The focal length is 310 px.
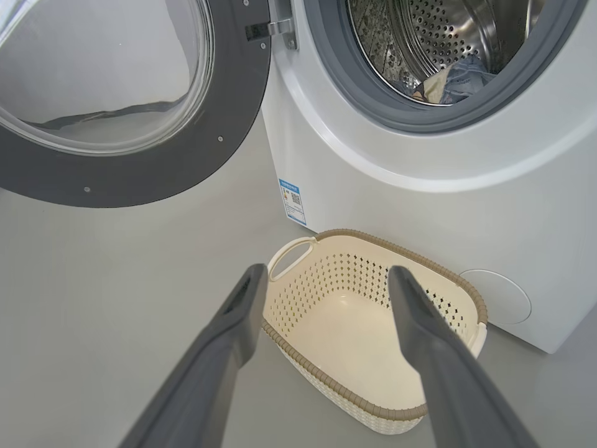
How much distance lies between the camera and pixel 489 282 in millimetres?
424

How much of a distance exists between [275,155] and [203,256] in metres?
0.303

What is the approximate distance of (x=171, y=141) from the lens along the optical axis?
0.474 meters

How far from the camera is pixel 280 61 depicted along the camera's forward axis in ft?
1.702

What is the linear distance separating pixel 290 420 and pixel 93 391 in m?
0.358

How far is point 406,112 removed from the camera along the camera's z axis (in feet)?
1.367

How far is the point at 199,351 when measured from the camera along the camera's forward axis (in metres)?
0.071

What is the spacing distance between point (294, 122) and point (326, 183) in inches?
4.87

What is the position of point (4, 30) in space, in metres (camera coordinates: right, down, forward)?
(-0.303, -0.199, 0.321)

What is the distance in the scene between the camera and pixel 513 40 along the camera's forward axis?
0.559m

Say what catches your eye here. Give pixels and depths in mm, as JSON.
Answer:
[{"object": "small cream perforated basket", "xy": [349, 336], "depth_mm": 516}, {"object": "steel drum", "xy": [448, 32], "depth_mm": 642}, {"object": "large round glossy black door", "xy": [107, 180], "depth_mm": 462}, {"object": "grey gasket", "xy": [349, 86], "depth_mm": 465}]

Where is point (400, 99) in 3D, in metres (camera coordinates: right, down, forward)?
(0.156, -0.190, 0.466)

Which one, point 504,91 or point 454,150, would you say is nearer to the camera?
point 504,91

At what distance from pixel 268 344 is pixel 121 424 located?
0.854 ft

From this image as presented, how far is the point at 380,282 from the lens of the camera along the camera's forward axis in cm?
52.3

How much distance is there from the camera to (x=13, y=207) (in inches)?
44.79

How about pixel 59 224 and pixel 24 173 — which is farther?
pixel 59 224
